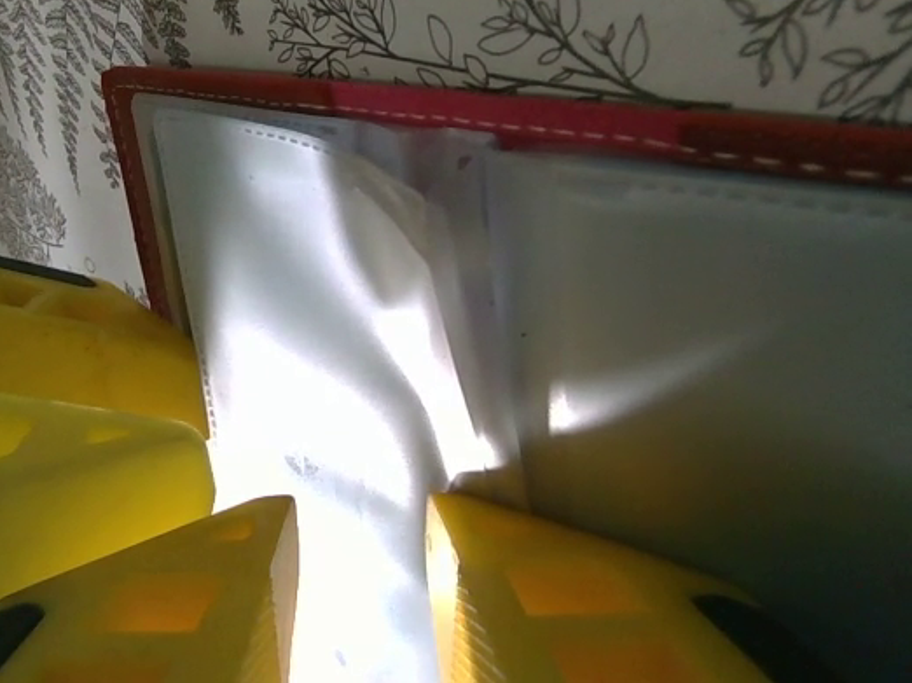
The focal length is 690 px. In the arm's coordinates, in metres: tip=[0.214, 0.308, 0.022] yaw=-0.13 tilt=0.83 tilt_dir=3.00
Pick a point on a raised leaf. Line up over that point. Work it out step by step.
Raised leaf: at (336, 355)
Going straight down, the gripper lands at: (410, 494)
Gap right in the picture ≈ -0.013 m
Gap up in the picture ≈ 0.018 m
Picture right, in the arm's axes = (cos(yaw), sin(yaw)) = (cos(-0.13), sin(-0.13)) = (0.992, -0.130)
Picture up, in the arm's axes = (-sin(yaw), cos(yaw)) = (0.130, 0.992)
Move = gap right × picture right + gap up × picture up = -0.013 × (0.992, -0.130) + 0.018 × (0.130, 0.992) = (-0.011, 0.020) m
New position = tip + move = (0.214, 0.308) + (-0.011, 0.020) = (0.203, 0.328) m
Length of the move = √((-0.011)² + 0.020²) = 0.023 m
Lined up before moving (within 0.02 m)? 0.023 ≥ 0.02, so no
